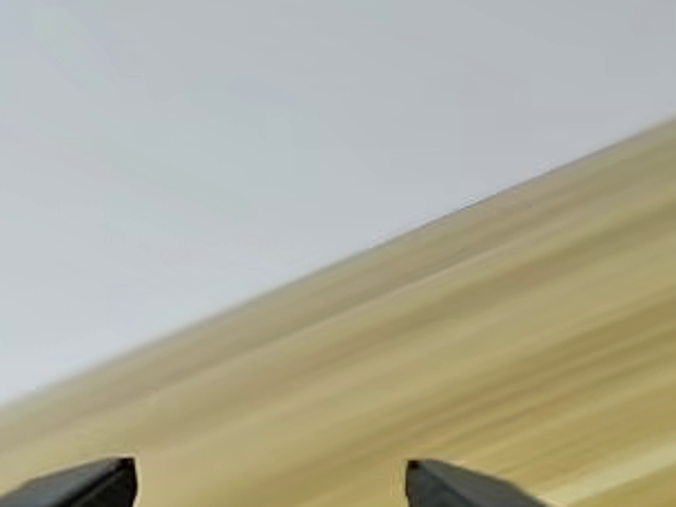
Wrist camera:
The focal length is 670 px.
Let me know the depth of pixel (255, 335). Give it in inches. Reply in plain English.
I'd say 20.0 inches.

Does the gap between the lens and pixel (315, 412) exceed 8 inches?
yes

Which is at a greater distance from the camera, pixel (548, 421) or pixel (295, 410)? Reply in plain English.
The more distant is pixel (295, 410).

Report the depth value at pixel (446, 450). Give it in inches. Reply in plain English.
I'd say 10.7 inches.

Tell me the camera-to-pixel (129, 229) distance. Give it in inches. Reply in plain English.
It's roughly 20.1 inches from the lens.

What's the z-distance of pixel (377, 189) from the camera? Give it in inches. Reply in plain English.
About 21.3 inches.

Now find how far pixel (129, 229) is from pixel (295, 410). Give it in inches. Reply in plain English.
About 9.1 inches apart.

